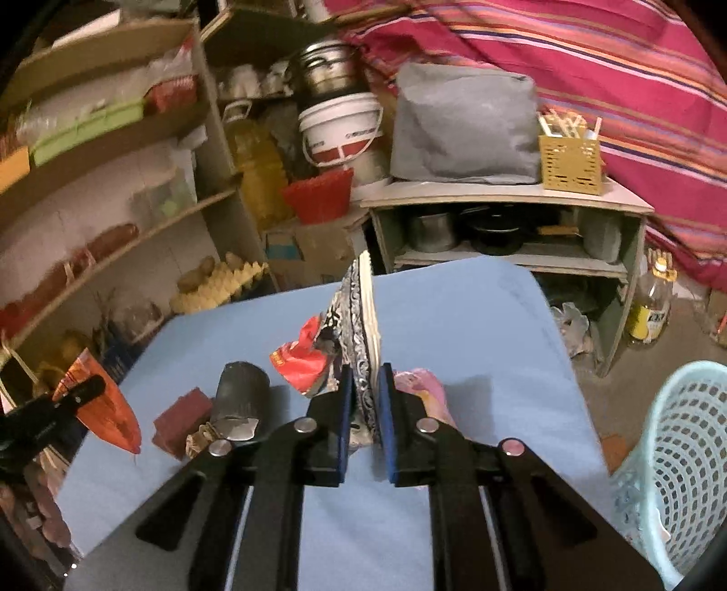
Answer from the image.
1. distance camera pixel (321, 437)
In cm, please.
7.4 centimeters
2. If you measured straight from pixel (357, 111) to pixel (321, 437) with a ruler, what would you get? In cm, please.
95.0 centimeters
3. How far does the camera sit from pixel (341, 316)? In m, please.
0.138 meters
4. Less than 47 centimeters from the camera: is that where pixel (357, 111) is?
No
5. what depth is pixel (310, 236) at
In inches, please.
29.2 inches
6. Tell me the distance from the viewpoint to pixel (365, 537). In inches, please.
5.9 inches
